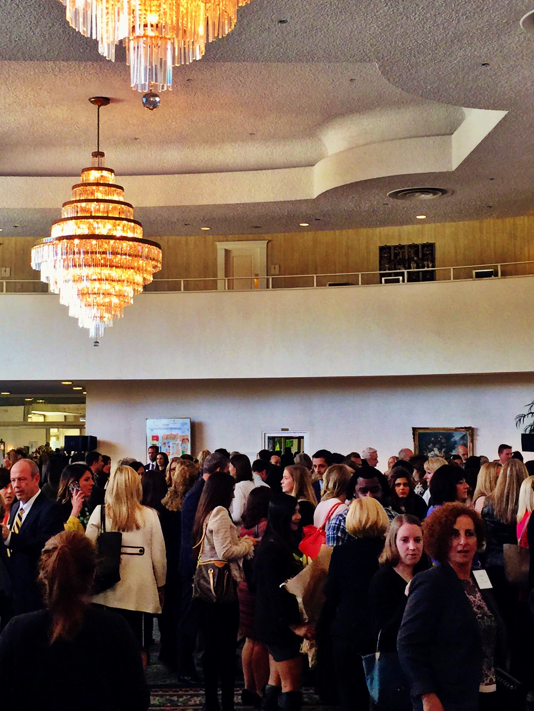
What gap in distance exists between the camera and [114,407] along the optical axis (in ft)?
73.6

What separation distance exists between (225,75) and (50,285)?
11.5 feet

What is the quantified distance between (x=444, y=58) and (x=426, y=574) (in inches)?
262

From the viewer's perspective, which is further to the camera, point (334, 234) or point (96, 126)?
point (334, 234)

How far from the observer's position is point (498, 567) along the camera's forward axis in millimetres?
8414

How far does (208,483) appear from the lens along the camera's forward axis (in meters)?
7.96

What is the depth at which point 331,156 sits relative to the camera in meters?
16.9

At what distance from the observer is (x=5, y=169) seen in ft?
58.1

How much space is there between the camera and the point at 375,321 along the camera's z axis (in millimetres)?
19837

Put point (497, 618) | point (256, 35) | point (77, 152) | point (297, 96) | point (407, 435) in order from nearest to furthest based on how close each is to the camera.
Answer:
point (497, 618) < point (256, 35) < point (297, 96) < point (77, 152) < point (407, 435)

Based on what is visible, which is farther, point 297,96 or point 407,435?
point 407,435

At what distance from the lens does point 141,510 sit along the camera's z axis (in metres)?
7.34

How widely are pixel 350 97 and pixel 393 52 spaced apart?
16.0 ft

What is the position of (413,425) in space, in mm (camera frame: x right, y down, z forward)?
(2798, 1322, 21388)

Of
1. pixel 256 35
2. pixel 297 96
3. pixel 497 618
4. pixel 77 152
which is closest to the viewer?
pixel 497 618

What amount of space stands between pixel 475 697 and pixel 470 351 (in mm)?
15160

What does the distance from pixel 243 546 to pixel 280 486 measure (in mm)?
2253

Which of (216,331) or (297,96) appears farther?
(216,331)

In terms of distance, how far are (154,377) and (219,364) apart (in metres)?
1.23

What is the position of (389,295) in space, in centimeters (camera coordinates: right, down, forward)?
(217, -107, 1983)

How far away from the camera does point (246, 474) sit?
32.5 feet

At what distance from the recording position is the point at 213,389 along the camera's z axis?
874 inches

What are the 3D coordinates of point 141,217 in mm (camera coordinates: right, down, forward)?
(-2124, -2331, 18607)
